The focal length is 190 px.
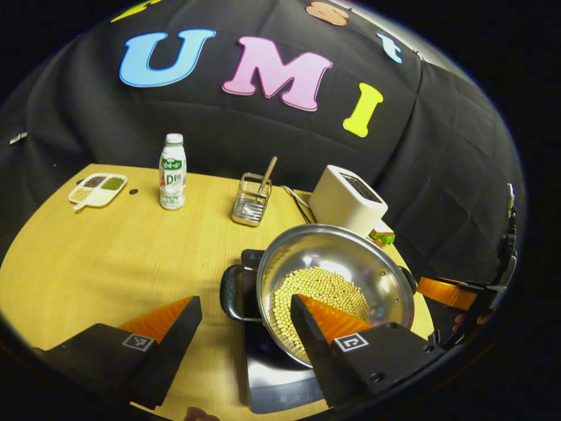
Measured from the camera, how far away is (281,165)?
0.751 metres

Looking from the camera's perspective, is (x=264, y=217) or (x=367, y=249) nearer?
(x=367, y=249)

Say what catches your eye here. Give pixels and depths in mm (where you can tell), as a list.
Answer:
- white bottle [173, 171]: 345 mm
- light wooden table [115, 263]: 231 mm
- pot [338, 280]: 314 mm
- dark induction cooktop [273, 374]
- wire basket [251, 200]

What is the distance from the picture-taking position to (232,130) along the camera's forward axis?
60.0cm

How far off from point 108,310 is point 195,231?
268 millimetres

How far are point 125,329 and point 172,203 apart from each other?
392mm

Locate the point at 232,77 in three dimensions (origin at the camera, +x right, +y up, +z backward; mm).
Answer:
(-128, 510, -463)

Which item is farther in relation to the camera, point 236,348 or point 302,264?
point 302,264

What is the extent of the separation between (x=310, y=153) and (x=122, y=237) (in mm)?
731

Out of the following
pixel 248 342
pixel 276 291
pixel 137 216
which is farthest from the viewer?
pixel 137 216

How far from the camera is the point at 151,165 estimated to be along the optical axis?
22.41 inches

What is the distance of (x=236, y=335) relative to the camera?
21.9cm

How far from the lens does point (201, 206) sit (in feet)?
1.504

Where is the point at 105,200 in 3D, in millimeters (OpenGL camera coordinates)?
(-433, 34, -316)

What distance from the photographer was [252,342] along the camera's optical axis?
179 millimetres

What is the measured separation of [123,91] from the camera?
336 mm

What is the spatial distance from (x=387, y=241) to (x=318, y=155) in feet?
1.564

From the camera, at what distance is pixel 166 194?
1.222 feet
